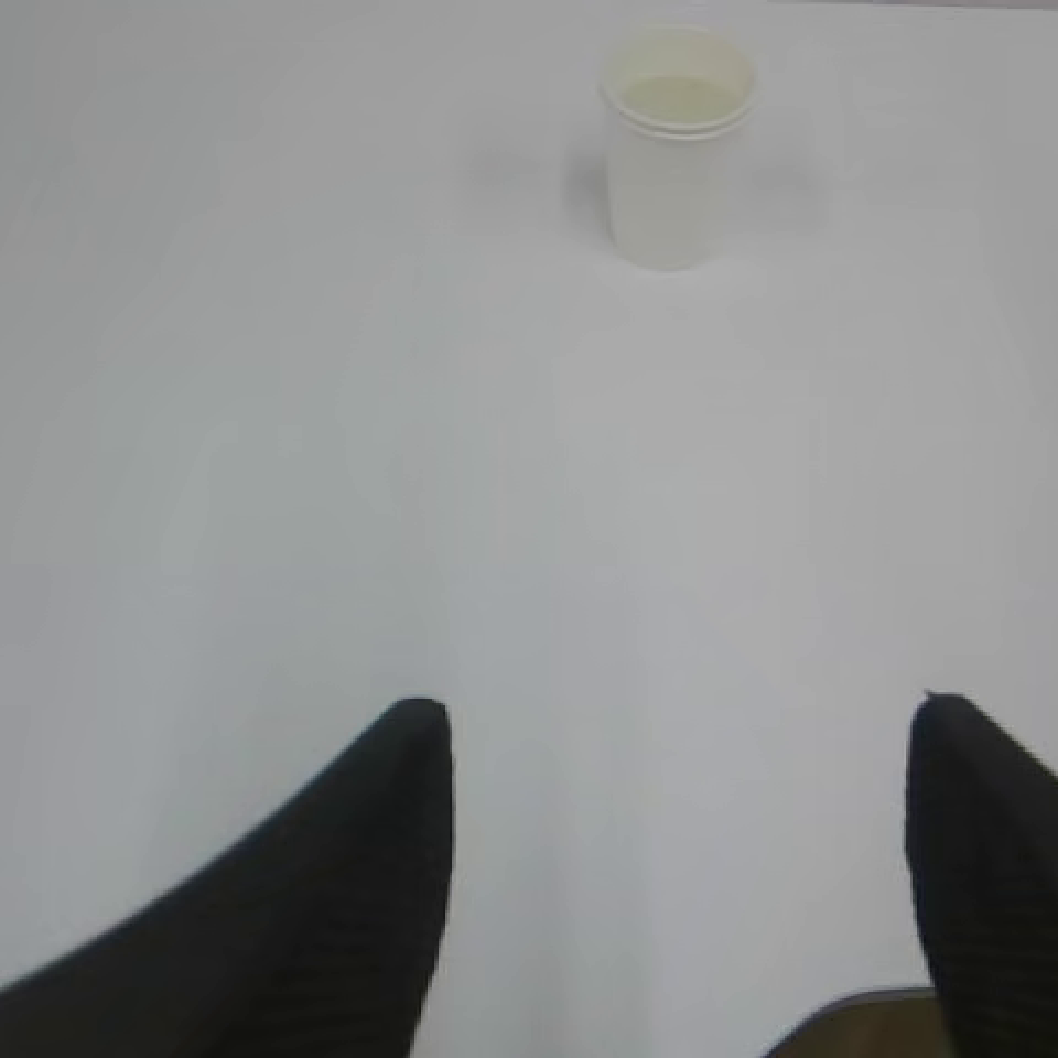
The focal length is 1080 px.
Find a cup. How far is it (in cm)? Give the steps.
Pixel: (677, 87)
Edge pixels: (609, 148), (730, 148)
Apparent size = 730 - 609 = 121 px
Real size: about 5.4 cm
Depth = focal length * real size / apparent size = 1080 * 5.4 / 121 = 48.2 cm
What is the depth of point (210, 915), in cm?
7.6
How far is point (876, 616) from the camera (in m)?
0.418
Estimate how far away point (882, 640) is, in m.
0.412
